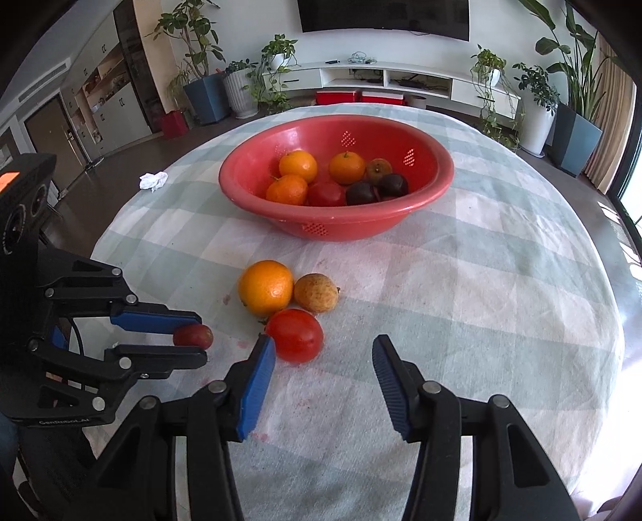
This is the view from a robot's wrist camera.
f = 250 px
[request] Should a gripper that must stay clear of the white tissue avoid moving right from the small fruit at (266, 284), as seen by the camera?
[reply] no
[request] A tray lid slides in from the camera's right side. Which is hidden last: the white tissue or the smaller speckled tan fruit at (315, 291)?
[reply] the white tissue
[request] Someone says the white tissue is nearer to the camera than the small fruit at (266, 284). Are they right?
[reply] no
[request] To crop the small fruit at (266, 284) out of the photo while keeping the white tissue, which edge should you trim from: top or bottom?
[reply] bottom
